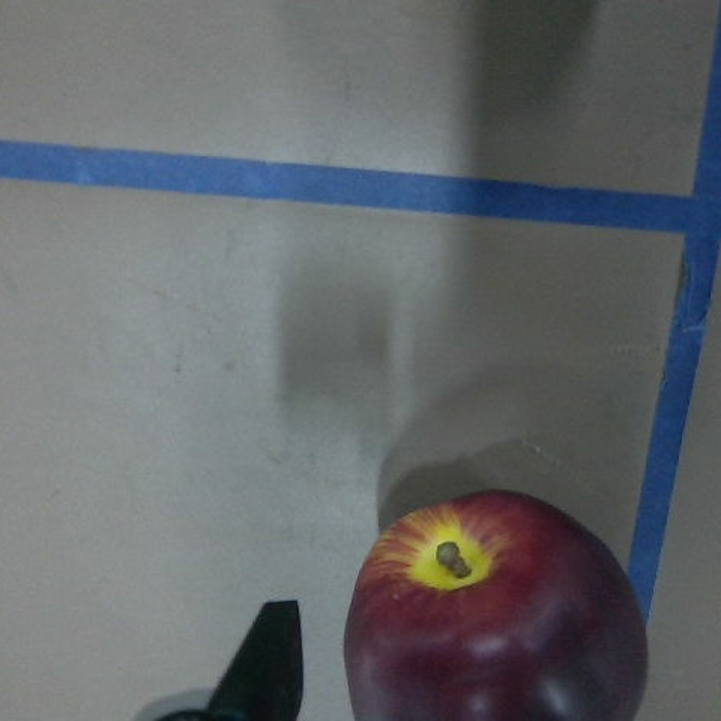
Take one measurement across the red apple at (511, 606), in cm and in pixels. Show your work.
True size ≈ 7.6 cm
Opposite edges: (350, 606), (637, 606)
Apparent size = 637 - 350 = 287 px
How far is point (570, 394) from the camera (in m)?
0.21
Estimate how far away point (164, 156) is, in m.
0.18
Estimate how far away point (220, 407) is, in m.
0.20
